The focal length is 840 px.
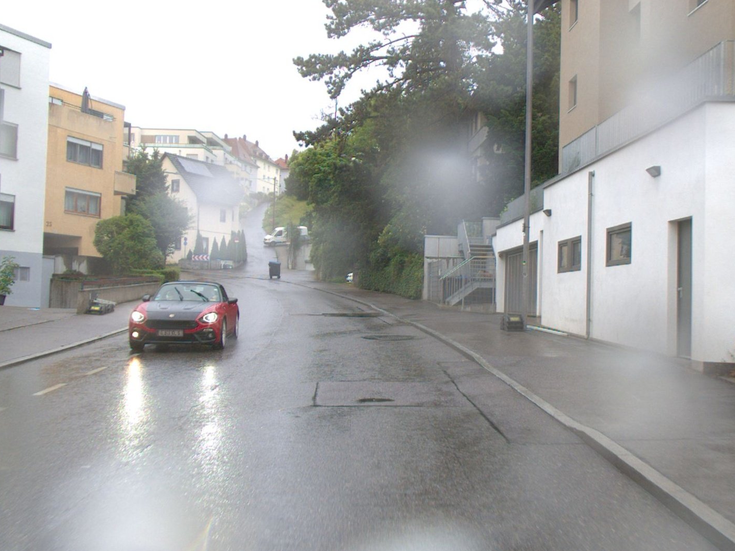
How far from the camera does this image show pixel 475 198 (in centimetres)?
4596

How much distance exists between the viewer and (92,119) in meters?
49.9

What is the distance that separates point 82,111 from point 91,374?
4509 cm

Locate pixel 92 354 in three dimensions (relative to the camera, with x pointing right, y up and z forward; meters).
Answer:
(-4.94, -1.36, 15.48)

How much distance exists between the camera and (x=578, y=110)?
1119 inches

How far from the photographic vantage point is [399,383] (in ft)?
37.7

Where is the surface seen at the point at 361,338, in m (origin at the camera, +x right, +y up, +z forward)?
(-0.14, -1.33, 18.71)

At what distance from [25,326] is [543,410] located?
1473 centimetres

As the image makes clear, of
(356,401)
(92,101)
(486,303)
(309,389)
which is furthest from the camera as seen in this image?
(92,101)

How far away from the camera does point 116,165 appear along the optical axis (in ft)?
186

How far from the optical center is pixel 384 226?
4950 centimetres

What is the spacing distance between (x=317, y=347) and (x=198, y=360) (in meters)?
2.37

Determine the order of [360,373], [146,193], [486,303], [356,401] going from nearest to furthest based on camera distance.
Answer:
[356,401], [360,373], [486,303], [146,193]

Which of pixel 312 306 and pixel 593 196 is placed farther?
pixel 312 306

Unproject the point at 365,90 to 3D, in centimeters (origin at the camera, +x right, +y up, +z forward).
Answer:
(-10, 883, 4212)

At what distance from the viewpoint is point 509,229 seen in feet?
102

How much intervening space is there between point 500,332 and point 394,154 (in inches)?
952

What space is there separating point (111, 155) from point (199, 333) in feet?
125

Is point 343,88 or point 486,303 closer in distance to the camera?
point 486,303

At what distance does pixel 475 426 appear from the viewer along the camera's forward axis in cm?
848

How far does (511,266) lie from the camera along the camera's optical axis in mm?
32078

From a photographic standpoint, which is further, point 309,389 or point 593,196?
point 593,196

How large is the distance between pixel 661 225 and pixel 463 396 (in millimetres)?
5441
